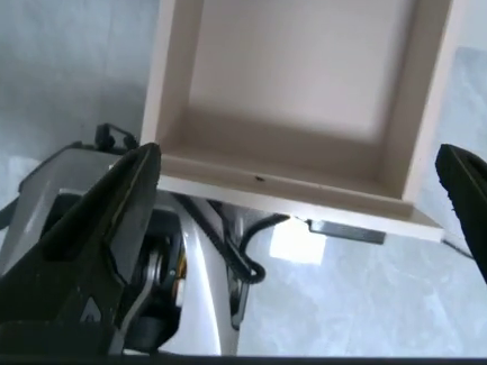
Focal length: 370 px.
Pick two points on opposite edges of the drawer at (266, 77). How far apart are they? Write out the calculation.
Physical size: about 35.6 cm
Opposite edges: (152, 63), (441, 99)
Size in the image = sqrt((441 - 152)^2 + (99 - 63)^2) = 291 px
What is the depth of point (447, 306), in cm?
106.0
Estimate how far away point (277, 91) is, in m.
0.59
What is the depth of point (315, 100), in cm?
59.4
